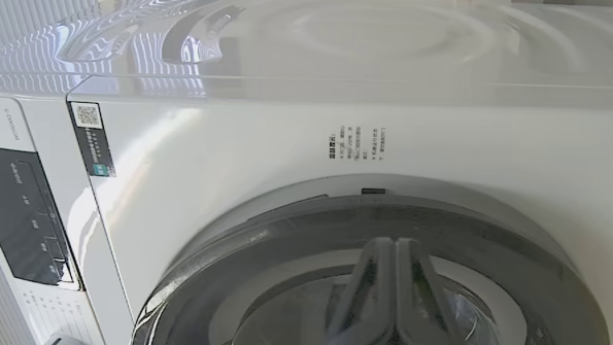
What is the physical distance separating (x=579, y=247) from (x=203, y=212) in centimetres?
33.4

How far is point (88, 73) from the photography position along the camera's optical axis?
452 mm

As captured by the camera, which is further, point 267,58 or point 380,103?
point 267,58

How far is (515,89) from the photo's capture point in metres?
0.402

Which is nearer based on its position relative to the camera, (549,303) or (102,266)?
(549,303)

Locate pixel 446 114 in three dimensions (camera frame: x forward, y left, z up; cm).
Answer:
(38.0, -10.8, 4.4)

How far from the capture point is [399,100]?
15.21 inches

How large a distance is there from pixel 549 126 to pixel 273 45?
0.270m

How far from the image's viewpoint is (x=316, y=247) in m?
0.413

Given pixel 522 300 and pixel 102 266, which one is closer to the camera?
pixel 522 300

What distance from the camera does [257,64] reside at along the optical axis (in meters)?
0.455

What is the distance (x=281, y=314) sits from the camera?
0.506 metres

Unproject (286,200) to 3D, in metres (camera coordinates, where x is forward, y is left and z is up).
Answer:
(0.413, 0.015, -0.023)

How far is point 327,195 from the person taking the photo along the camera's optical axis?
1.316 ft

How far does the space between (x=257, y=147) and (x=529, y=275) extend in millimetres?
242

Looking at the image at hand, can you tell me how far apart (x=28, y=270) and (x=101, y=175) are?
14.9 cm

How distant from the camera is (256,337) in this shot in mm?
526

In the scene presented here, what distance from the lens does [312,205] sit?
0.398 metres

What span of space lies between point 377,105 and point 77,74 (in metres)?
0.254

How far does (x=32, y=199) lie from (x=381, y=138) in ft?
1.000

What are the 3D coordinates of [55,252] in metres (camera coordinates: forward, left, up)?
(0.497, 0.227, -0.074)
